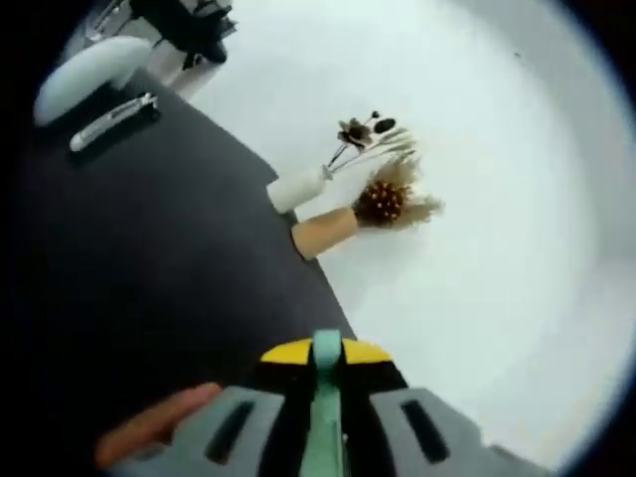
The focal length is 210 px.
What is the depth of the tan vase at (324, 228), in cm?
44.5
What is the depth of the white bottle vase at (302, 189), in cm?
44.1
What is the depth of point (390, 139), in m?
0.382
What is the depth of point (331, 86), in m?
0.548
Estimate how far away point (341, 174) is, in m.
0.566
